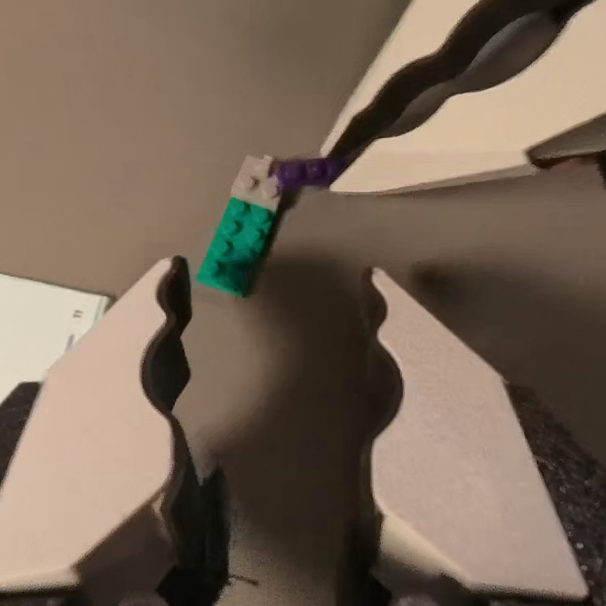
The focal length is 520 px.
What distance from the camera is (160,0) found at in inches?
8.32

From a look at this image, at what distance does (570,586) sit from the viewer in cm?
6.3

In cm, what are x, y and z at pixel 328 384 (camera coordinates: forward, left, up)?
(16.0, -0.8, -2.5)

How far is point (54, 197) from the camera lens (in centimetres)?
17.2

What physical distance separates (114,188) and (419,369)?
127 millimetres

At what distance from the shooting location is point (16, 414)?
8.2cm

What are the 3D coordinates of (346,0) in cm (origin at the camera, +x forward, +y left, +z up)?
(22.4, -1.8, 12.5)

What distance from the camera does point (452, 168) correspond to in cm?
14.7

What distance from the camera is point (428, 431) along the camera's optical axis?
0.274ft

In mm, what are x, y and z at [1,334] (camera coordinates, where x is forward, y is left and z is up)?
(151, 91, -10)

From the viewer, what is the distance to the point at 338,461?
0.15 meters

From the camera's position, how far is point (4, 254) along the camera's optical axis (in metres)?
0.16

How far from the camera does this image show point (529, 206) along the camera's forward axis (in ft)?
0.64
